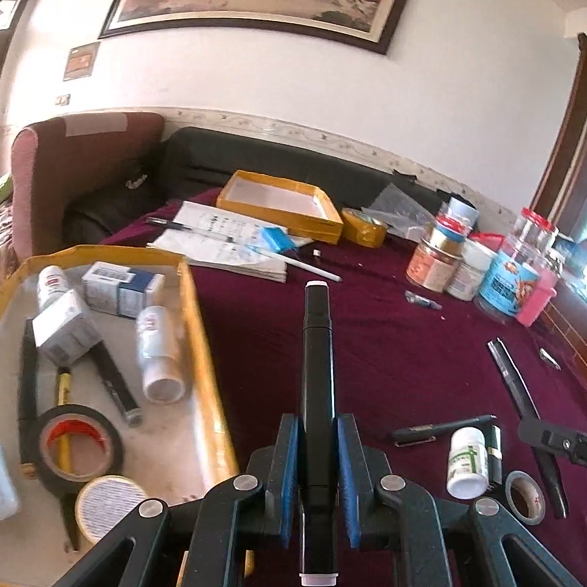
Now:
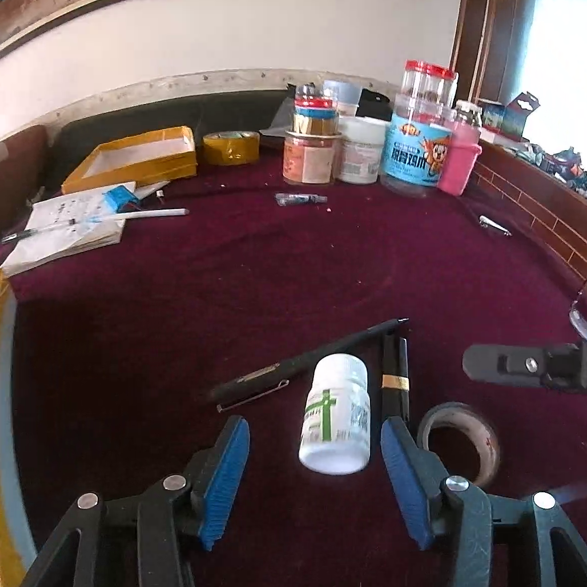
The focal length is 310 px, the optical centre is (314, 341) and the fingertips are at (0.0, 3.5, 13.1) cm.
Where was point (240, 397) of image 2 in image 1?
[408, 440]
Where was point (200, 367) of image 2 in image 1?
[371, 413]
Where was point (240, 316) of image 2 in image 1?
[396, 385]
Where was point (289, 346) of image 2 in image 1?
[428, 415]
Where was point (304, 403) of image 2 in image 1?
[448, 453]
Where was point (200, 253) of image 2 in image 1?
[354, 320]
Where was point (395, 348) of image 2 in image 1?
[492, 432]
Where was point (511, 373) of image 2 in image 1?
[551, 446]
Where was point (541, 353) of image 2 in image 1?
[575, 438]
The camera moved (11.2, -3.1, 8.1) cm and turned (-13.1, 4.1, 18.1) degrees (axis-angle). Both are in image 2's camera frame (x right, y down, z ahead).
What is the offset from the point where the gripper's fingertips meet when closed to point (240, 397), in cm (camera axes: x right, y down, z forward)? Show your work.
In image 1: (408, 440)
Lens distortion: too large to triangulate
Estimated depth ~ 17.3 cm
Right of the camera ~ -4.3 cm
Down from the camera ~ 3.2 cm
Offset = (right, down, depth) - fingertips = (-4.3, 3.2, 17.3) - (0.0, 3.5, 13.1) = (-4.3, -0.3, 4.2) cm
Between the fingers? no
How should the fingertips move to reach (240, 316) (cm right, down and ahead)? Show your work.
In image 1: (396, 385)
Lens distortion: small
With the camera's turn undone = (396, 385) rotated by (13.1, -4.1, -18.1) degrees = (371, 291)
Shift in x = 371 - 240 = 131 px
Pixels from centre = 371 - 314 = 57 px
Depth = (focal length * move right - pixels from centre * move ahead) / shift = (310 * 11.2 - 57 * 8.1) / 131 = (3472 - 461.7) / 131 = 3010.3 / 131 = 23.0 cm
Right of the camera = (x - centre x) * depth / focal length = (240 - 314) * 23.0 / 310 = -5.5 cm
Down from the camera = (y - centre y) * depth / focal length = (316 - 341) * 23.0 / 310 = -1.9 cm
Offset = (right, down, depth) - fingertips = (-5.5, -1.9, 23.0) - (0.0, 3.5, 13.1) = (-5.5, -5.4, 9.9) cm
Between the fingers? no
